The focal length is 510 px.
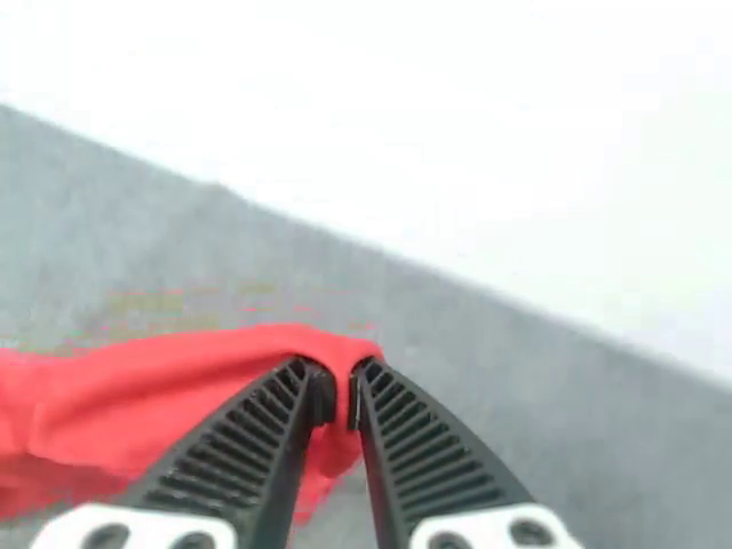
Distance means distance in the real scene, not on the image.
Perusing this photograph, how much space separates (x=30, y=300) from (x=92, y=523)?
1.604ft

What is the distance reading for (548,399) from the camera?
469 millimetres

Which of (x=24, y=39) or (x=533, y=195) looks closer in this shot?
(x=533, y=195)

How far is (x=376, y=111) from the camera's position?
18.30 inches

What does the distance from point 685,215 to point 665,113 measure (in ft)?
0.289

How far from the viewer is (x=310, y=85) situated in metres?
0.466

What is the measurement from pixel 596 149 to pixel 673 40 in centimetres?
9.0

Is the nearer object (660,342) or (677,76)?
(677,76)

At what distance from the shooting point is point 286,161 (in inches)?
21.23

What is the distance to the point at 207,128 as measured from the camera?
1.795 ft

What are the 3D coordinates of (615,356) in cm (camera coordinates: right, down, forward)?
(23.3, 7.9, 50.4)

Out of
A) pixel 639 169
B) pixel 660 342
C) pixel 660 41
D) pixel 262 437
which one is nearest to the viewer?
pixel 262 437

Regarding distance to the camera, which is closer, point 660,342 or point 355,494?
point 355,494

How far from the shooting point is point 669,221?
42.5 cm

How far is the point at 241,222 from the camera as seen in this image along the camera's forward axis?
22.57 inches

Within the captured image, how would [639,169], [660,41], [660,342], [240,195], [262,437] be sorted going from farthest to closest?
[240,195]
[660,342]
[639,169]
[660,41]
[262,437]

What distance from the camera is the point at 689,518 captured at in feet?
1.358

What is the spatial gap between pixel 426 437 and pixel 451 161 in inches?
15.68

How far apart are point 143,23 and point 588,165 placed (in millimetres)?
423

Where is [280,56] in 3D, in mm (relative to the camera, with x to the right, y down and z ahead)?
(-85, -193, 456)

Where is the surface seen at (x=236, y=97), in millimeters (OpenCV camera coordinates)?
(-137, -173, 506)

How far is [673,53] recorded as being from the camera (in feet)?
1.167

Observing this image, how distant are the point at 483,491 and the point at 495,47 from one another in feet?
1.239
